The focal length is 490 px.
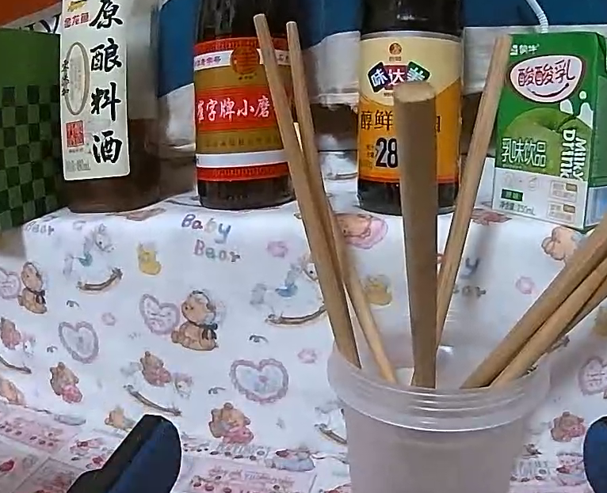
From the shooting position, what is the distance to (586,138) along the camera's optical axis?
21.5 centimetres

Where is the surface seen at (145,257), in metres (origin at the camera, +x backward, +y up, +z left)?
(-0.278, -0.006, 0.094)

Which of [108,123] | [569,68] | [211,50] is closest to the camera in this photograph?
[569,68]

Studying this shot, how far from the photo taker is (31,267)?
30.0 centimetres

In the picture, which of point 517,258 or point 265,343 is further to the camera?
point 265,343

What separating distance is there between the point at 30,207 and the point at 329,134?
0.225m

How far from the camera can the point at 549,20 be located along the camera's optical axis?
0.262 meters

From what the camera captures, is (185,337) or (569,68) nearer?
(569,68)

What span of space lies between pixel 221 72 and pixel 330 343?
170mm

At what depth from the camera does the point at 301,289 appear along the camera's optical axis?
0.876 feet

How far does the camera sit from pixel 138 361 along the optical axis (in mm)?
301

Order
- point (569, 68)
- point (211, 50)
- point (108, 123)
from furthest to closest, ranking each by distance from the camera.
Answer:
point (108, 123)
point (211, 50)
point (569, 68)

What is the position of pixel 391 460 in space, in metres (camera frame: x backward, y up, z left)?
(-0.179, -0.086, -0.034)

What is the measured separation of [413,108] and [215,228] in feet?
0.652

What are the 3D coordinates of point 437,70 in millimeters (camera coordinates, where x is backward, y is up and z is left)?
(-238, 95, -68)

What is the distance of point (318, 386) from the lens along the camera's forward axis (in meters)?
0.279

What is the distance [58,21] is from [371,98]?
333 mm

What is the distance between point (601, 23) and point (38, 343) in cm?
44.7

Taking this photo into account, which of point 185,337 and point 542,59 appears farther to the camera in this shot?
point 185,337

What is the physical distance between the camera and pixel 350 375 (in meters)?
0.189

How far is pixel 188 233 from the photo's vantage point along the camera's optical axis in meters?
0.270

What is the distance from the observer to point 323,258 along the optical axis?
193 millimetres

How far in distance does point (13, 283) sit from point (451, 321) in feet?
0.975
